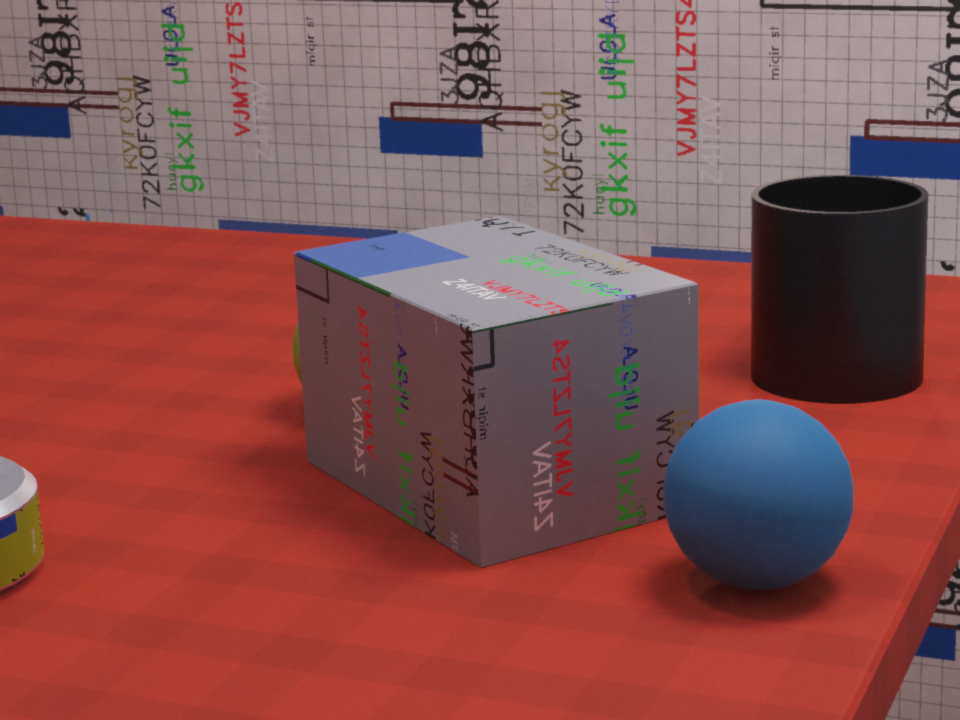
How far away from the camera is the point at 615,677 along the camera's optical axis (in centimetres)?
67.5

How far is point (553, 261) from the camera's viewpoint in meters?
0.822

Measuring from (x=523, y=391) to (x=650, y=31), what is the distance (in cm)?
67.6

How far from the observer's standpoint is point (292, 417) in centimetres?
93.8

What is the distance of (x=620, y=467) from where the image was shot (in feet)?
2.580

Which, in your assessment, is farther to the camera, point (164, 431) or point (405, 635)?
point (164, 431)

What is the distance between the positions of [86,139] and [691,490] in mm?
961

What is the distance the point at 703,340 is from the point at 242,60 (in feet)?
1.936

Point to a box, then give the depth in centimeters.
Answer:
(496,382), 74.7 centimeters

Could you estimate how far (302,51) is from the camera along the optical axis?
58.43 inches

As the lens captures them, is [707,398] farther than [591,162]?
No

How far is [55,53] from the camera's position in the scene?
156.2 cm

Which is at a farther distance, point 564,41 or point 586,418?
point 564,41

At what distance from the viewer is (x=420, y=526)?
0.800 meters

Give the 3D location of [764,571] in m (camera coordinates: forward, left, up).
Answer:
(0.711, -0.097, -0.072)

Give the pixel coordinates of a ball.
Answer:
(758, 494)

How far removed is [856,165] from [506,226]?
534mm

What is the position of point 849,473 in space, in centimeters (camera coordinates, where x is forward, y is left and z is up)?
(72.2, -12.8, -3.9)

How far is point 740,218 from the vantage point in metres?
1.397
